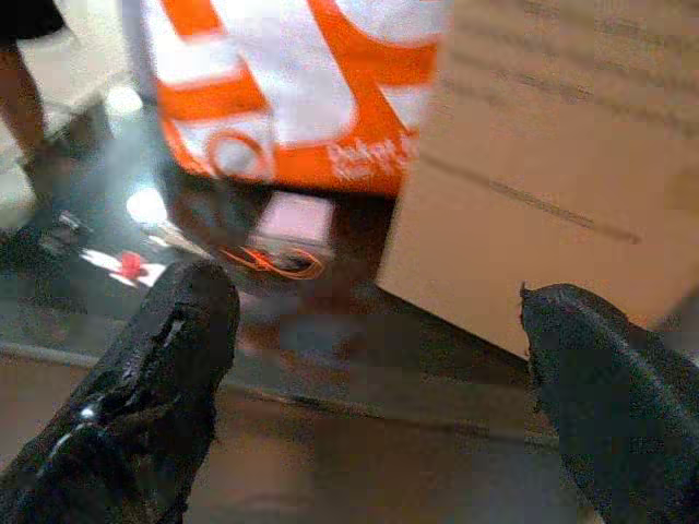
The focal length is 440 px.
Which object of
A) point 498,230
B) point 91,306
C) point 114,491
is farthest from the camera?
point 91,306

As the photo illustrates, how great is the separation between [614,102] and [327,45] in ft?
0.70

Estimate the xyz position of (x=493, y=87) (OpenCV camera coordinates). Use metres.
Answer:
(0.076, -0.090, 0.234)

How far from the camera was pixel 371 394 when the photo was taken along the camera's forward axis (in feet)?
1.03

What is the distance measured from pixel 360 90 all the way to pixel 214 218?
18.3cm

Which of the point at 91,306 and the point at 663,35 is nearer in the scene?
the point at 663,35

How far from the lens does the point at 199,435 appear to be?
0.08 metres

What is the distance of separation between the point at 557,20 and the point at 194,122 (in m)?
0.31

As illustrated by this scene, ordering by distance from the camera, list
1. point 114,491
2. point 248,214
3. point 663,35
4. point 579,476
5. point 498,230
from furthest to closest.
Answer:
point 248,214 → point 498,230 → point 663,35 → point 579,476 → point 114,491

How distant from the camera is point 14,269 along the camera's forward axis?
36.6cm

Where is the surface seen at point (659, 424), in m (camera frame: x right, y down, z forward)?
(0.044, 0.024, 0.063)

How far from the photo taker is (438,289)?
340 millimetres

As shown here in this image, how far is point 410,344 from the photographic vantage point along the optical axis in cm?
34.1

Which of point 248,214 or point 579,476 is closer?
point 579,476

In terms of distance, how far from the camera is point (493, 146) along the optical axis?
0.26 metres

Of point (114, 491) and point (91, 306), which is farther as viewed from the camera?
point (91, 306)

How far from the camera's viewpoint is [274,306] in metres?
0.36

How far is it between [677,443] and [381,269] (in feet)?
1.09

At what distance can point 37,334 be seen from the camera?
323mm

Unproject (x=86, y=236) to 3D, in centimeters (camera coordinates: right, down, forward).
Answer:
(-23.8, -1.9, 39.9)

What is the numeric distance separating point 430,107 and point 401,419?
0.20 m

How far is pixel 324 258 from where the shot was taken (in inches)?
15.55

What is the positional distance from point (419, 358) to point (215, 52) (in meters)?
0.29
